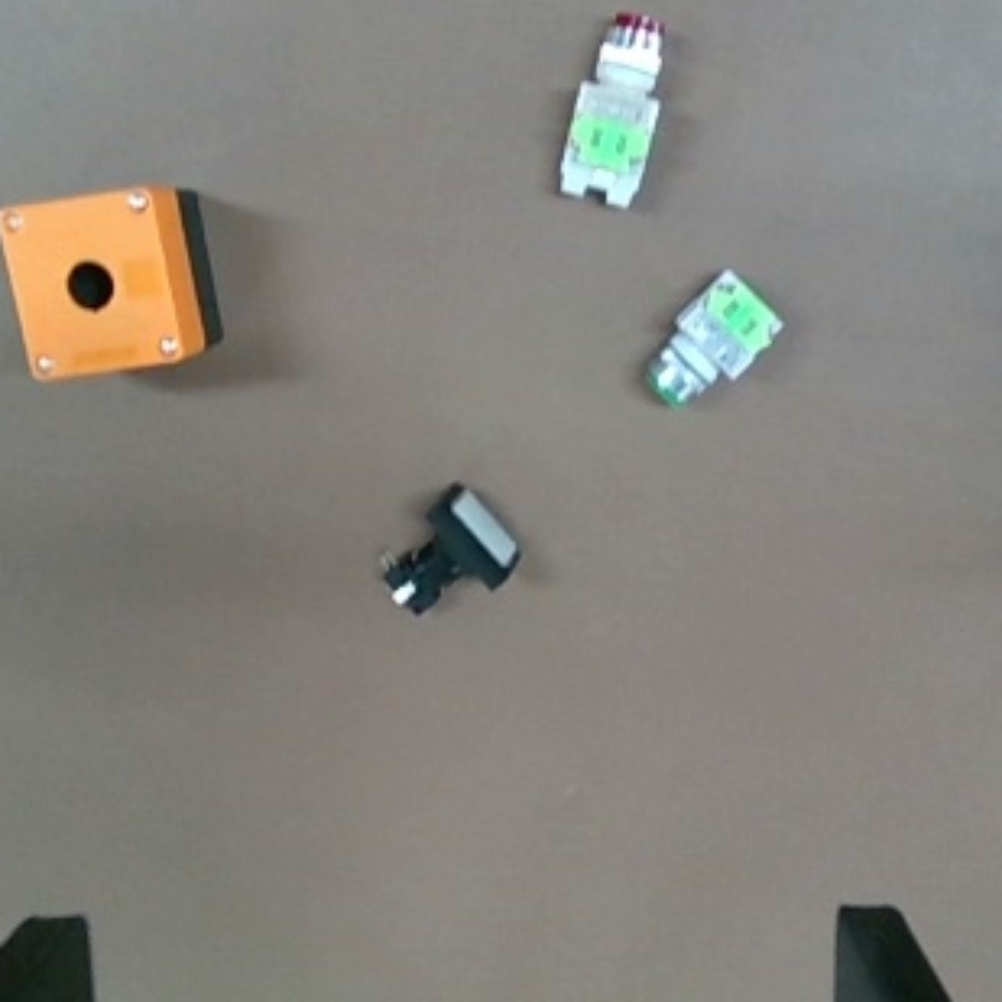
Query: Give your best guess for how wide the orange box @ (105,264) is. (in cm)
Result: Roughly 8.8 centimeters.
